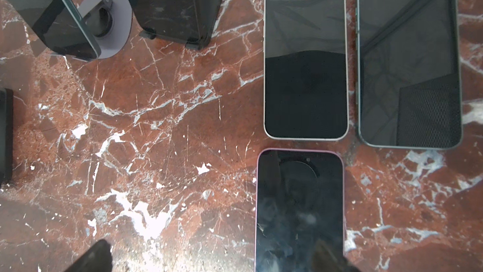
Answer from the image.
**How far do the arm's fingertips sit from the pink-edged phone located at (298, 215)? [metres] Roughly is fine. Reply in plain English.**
Measured at the fingertips, my distance to the pink-edged phone located at (298, 215) is 0.13 m.

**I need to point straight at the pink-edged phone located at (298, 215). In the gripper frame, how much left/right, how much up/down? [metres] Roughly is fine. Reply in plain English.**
The sideways and vertical offset from the gripper's axis to the pink-edged phone located at (298, 215) is 0.08 m right and 0.06 m down.

